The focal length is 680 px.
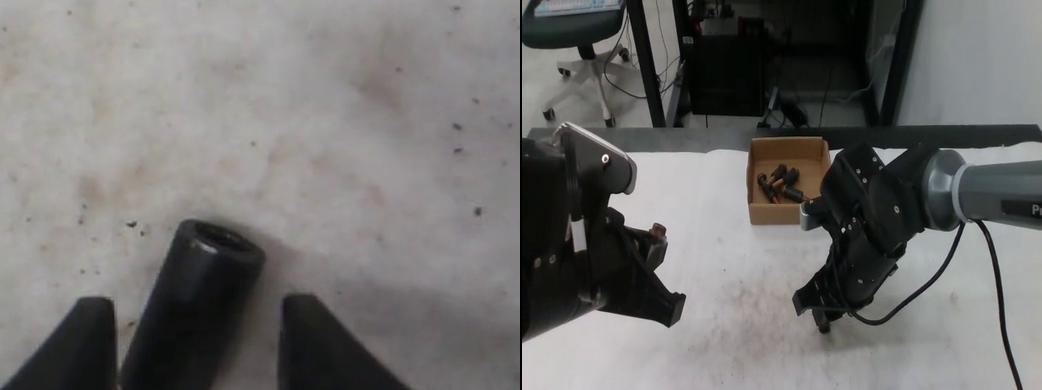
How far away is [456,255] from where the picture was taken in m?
0.136

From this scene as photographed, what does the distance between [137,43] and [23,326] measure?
6.5 centimetres

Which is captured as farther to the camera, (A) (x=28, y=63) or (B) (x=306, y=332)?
(A) (x=28, y=63)

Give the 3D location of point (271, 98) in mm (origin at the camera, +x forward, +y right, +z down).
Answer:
(134, 2, -19)

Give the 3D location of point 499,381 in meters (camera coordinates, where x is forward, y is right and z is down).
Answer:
(0.139, 0.046, 0.035)

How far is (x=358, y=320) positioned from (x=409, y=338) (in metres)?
0.010

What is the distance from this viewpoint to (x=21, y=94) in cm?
13.7

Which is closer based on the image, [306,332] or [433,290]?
[306,332]

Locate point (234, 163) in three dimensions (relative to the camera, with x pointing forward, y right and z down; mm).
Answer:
(136, -5, -6)

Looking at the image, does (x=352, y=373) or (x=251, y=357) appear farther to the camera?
(x=251, y=357)

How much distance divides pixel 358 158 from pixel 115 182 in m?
0.049

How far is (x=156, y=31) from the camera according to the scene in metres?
0.133

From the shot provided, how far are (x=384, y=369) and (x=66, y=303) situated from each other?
0.075 meters

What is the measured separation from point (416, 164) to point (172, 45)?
0.174 ft

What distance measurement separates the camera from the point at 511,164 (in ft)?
0.437

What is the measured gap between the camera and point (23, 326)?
5.67 inches

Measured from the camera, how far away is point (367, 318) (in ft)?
0.456

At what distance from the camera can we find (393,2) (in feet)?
0.427

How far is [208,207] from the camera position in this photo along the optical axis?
0.138 m

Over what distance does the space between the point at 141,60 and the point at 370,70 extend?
0.148 ft

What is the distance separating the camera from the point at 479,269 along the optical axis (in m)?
0.136
